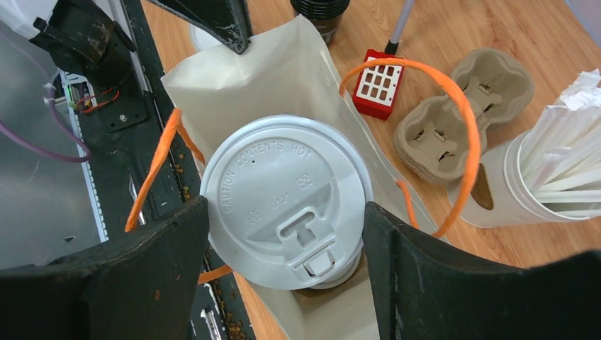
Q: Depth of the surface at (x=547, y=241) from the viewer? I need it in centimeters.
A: Approx. 44.0 centimeters.
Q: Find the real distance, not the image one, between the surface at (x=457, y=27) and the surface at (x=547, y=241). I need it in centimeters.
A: Approx. 37.5 centimeters.
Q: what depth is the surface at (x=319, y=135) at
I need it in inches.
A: Approx. 5.6 inches.
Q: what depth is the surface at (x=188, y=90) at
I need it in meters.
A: Approx. 0.213 meters.
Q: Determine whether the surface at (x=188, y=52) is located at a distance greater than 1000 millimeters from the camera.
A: No.
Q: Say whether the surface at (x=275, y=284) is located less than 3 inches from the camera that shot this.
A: No.
